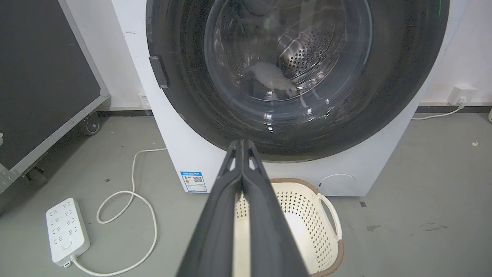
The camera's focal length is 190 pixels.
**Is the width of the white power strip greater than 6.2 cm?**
Yep

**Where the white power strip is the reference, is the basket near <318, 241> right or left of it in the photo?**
Right

